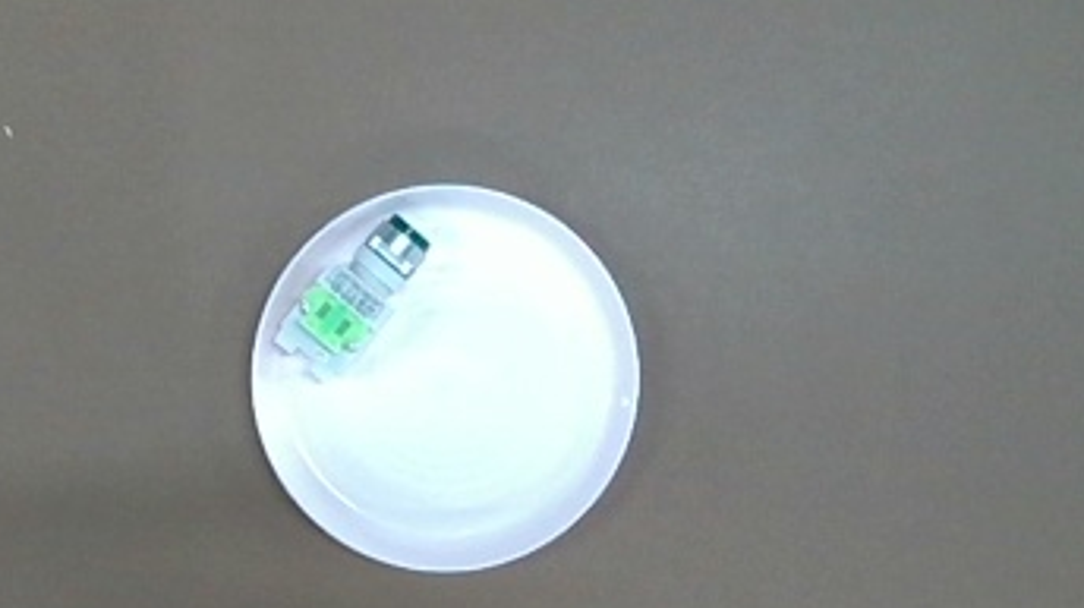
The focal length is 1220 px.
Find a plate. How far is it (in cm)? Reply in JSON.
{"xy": [474, 430], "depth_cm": 59.6}
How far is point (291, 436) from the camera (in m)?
0.59
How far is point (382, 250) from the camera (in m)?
0.56
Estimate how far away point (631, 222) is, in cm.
58.7
